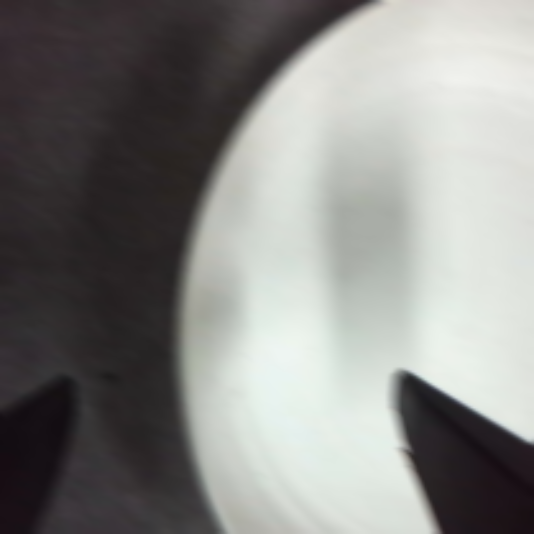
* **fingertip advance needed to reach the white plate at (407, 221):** 0.054 m
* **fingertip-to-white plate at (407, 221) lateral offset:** Right: 0.054 m
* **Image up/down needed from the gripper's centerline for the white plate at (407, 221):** Up
